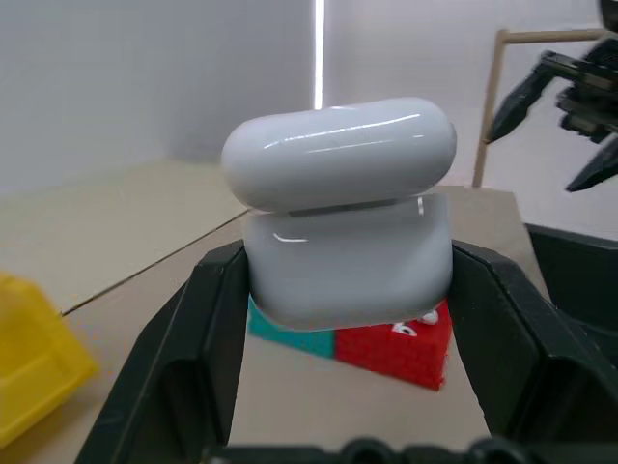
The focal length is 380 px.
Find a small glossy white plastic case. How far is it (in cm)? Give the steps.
Location: (349, 250)
Edge pixels: (333, 108), (362, 324)
Apparent size = sqrt((362 - 333)**2 + (324 - 108)**2) = 218 px
Actual size ~ 5.0 cm
Distance = focal length * actual size / apparent size = 380 * 5.0 / 218 = 8.7 cm
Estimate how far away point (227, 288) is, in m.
0.08
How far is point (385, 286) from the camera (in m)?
0.09
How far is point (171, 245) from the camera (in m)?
0.46
